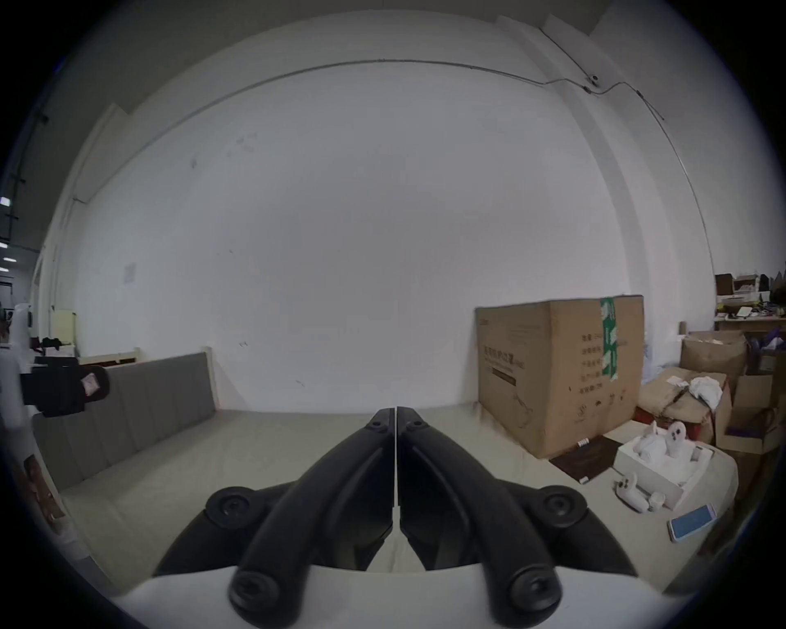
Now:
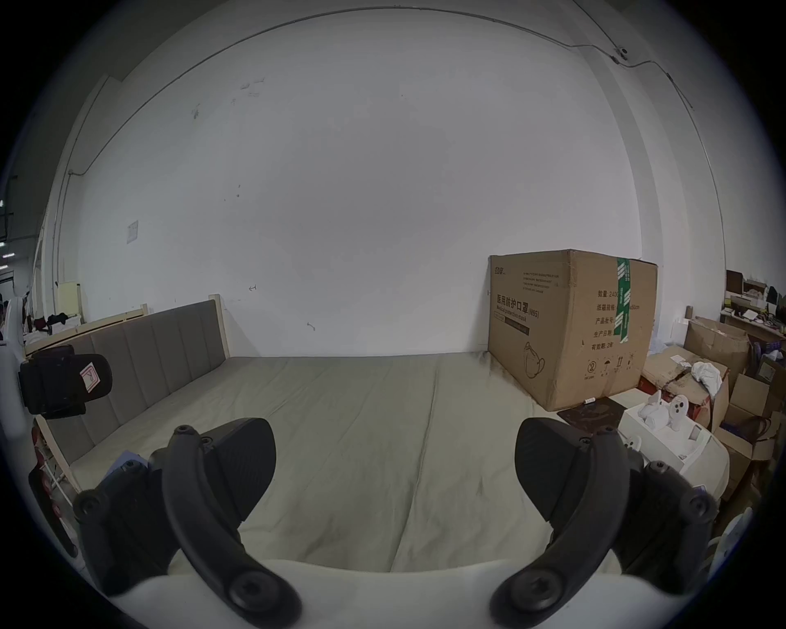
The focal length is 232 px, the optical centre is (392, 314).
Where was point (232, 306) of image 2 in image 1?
[224, 360]
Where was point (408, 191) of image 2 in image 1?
[392, 249]
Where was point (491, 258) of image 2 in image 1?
[477, 310]
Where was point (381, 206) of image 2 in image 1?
[367, 264]
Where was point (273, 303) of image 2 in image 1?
[263, 359]
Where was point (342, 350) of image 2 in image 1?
[332, 406]
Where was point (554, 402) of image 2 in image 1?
[545, 450]
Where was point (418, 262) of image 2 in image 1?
[404, 318]
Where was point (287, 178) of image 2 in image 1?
[277, 235]
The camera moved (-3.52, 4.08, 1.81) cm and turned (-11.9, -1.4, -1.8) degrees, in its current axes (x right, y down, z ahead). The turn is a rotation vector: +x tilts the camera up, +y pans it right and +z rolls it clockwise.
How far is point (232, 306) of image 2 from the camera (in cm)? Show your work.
Match in image 1: (224, 360)
Lens distortion: too large to triangulate
Depth by eye ≈ 114.6 cm
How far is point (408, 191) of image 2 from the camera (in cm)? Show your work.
Match in image 1: (392, 249)
Lens distortion: too large to triangulate
Depth by eye ≈ 103.3 cm
